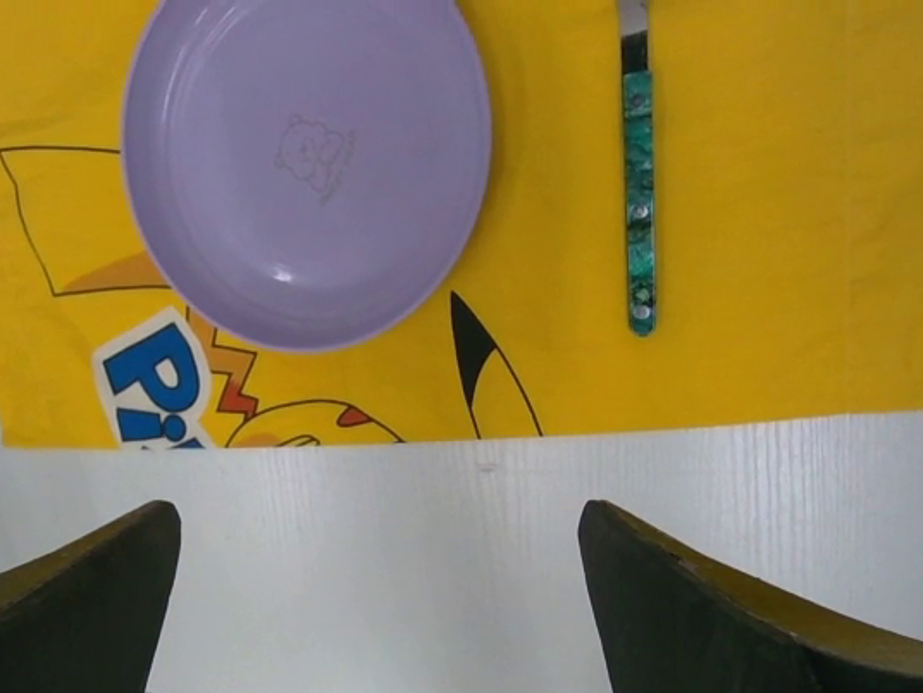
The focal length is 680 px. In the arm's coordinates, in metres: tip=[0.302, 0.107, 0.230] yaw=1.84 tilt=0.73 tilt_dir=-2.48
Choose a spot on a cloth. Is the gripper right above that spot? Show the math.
Cloth: pixel (801, 112)
Going straight down, the gripper lands at: (514, 377)
Error right in the picture ≈ 0.116 m
Error up in the picture ≈ 0.121 m
Picture right, in the arm's axes = (cos(yaw), sin(yaw)) = (cos(1.84), sin(1.84)) = (-0.266, 0.964)
Picture up, in the arm's axes = (-sin(yaw), cos(yaw)) = (-0.964, -0.266)
Move = error right · picture right + error up · picture up = 0.116 · (-0.266, 0.964) + 0.121 · (-0.964, -0.266) = (-0.147, 0.080) m
Target = tip + move = (0.302, 0.107) + (-0.147, 0.080) = (0.155, 0.187) m
Distance to move = √((-0.147)² + 0.080²) = 0.167 m
Lined up (within 0.02 m)? 0.167 ≥ 0.02, so no
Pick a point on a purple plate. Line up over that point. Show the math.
Purple plate: pixel (309, 138)
Going straight down, the gripper lands at: (514, 377)
Error right in the picture ≈ -0.111 m
Error up in the picture ≈ 0.120 m
Picture right, in the arm's axes = (cos(yaw), sin(yaw)) = (cos(1.84), sin(1.84)) = (-0.266, 0.964)
Picture up, in the arm's axes = (-sin(yaw), cos(yaw)) = (-0.964, -0.266)
Move = error right · picture right + error up · picture up = -0.111 · (-0.266, 0.964) + 0.120 · (-0.964, -0.266) = (-0.086, -0.139) m
Target = tip + move = (0.302, 0.107) + (-0.086, -0.139) = (0.216, -0.032) m
Distance to move = √((-0.086)² + (-0.139)²) = 0.163 m
Already lined up (within 0.02 m)? 0.163 ≥ 0.02, so no
